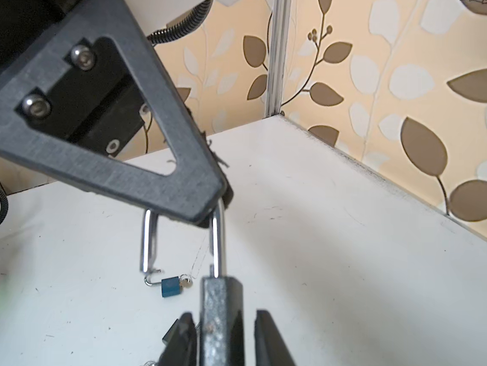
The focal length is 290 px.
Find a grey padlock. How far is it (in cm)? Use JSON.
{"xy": [220, 333], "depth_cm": 7.6}
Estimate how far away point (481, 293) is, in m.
0.402
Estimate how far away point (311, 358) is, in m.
0.335
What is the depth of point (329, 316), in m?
0.376
